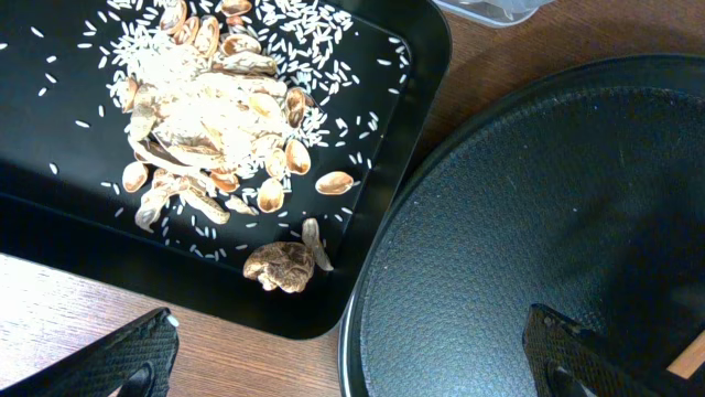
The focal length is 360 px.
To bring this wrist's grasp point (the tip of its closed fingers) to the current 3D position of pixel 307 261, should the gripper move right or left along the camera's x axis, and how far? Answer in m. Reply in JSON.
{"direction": "left", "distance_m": 0.025}

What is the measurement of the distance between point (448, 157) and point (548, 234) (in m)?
0.087

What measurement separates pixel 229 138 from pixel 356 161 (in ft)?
0.239

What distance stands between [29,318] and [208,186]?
0.486 ft

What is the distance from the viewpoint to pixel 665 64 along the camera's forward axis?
0.669 ft

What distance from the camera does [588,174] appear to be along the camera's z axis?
22.6 cm

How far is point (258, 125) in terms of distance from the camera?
0.651 feet

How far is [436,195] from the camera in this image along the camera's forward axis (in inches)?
8.77

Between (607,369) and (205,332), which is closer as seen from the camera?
(607,369)

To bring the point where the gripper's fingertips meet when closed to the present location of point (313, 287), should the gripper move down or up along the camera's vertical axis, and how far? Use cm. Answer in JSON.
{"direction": "down", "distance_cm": 2.2}

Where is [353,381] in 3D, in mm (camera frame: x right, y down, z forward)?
(-1, 121, 237)

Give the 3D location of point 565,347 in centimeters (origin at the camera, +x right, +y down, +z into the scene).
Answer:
(4.6, 3.3, 7.8)

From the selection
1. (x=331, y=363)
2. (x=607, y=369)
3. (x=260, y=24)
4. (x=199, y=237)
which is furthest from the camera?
(x=331, y=363)

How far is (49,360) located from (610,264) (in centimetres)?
38.1

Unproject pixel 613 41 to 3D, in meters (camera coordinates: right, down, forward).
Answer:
(0.155, -0.095, 0.212)

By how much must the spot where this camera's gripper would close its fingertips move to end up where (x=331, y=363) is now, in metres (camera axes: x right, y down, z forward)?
(-0.015, 0.080, 0.152)

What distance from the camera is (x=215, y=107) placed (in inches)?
7.55

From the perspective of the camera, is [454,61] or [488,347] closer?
[454,61]

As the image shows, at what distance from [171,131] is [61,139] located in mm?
64

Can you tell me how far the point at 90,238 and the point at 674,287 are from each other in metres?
0.382

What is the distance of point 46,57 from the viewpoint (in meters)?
0.187

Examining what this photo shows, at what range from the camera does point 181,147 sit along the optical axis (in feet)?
0.629

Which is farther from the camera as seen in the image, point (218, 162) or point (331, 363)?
point (331, 363)

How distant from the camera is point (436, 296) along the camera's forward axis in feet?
0.784

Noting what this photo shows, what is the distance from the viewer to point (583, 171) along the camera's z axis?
0.225 meters

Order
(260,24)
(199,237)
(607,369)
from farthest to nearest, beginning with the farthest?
1. (199,237)
2. (260,24)
3. (607,369)

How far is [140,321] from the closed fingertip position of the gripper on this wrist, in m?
0.050
